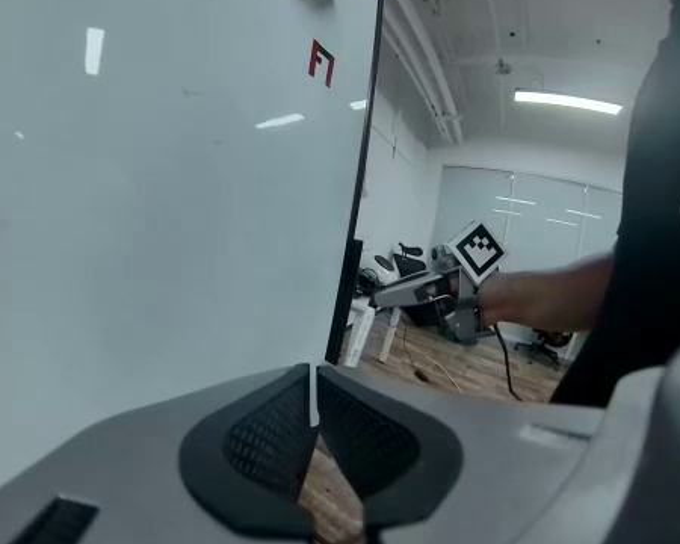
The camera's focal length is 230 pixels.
<question>Is pixel column 478, row 355 nearer to the camera than pixel column 182, row 260, or the other way round?</question>
<answer>pixel column 182, row 260</answer>
<question>Checking: how far is pixel column 485, row 123 from my camera right now (cm)? Digits only.</question>
<answer>280.2</answer>
<question>Length of the straight line joining pixel column 138, row 248 and pixel column 485, row 123 (cm)? Digits only.</question>
<answer>419.3</answer>
